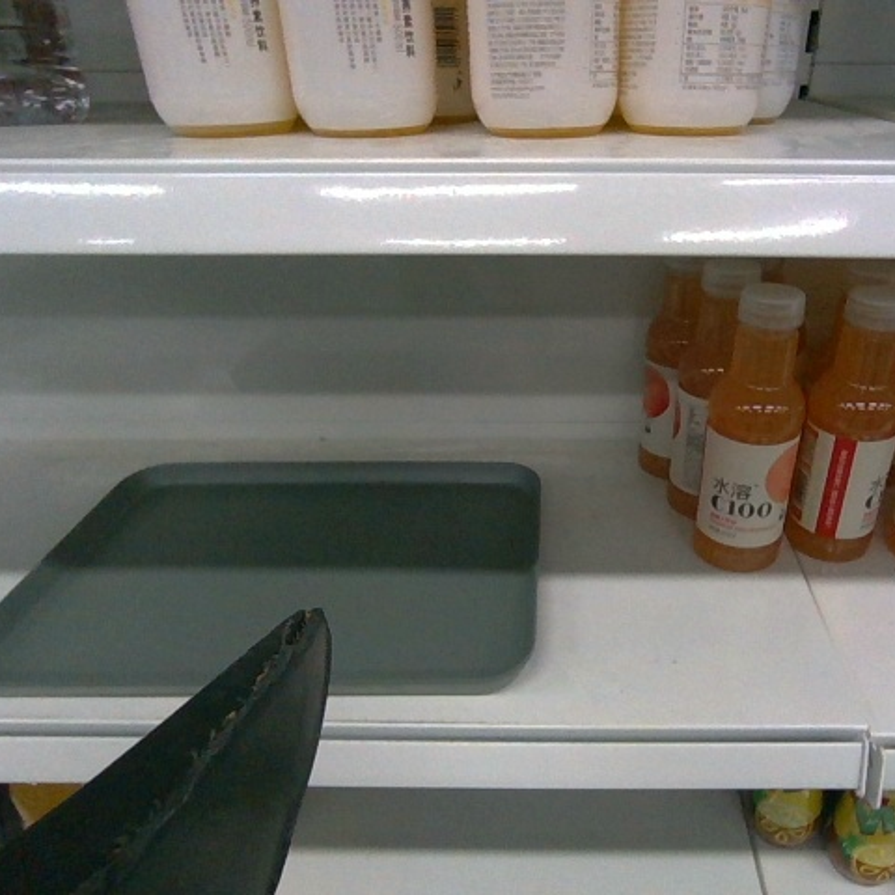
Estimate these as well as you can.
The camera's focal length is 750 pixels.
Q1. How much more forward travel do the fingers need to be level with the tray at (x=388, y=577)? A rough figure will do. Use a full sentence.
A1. The approach depth from the fingertips to the tray at (x=388, y=577) is about 0.33 meters.

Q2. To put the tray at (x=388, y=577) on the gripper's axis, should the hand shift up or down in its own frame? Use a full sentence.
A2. To aim directly at the tray at (x=388, y=577), the end effector must shift, in its own frame, down.

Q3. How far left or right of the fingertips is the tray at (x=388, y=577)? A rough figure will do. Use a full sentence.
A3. Measured left/right from the fingertips, the tray at (x=388, y=577) sits 0.13 meters left.

